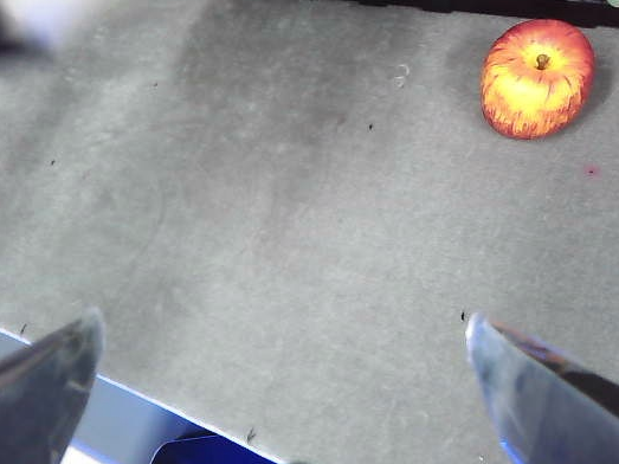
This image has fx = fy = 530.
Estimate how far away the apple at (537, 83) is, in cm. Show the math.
True span ≈ 7.5 cm
Opposite edges: (537, 20), (537, 137)
Span in pixels = 137 - 20 = 117 px
Distance = focal length * true span / span in pixels = 530 * 7.5 / 117 = 34.0 cm
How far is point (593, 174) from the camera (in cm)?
36.4
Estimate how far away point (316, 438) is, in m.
0.349
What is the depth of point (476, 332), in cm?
13.3
